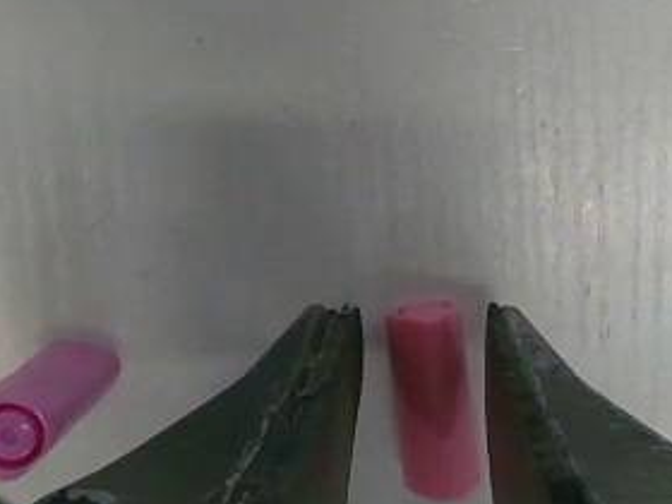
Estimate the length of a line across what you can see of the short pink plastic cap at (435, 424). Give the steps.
True span ~ 3.3 cm
Edge pixels: (420, 300), (445, 500)
Span in pixels = sqrt((445 - 420)**2 + (500 - 300)**2) = 202 px
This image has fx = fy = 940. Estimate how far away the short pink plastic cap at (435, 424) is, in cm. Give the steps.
Depth = focal length * true span / span in pixels = 940 * 3.3 / 202 = 15.4 cm
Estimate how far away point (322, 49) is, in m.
0.150
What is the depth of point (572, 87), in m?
0.152
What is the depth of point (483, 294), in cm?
15.5
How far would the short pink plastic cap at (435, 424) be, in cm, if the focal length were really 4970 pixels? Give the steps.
Depth = focal length * true span / span in pixels = 4970 * 3.3 / 202 = 81.2 cm
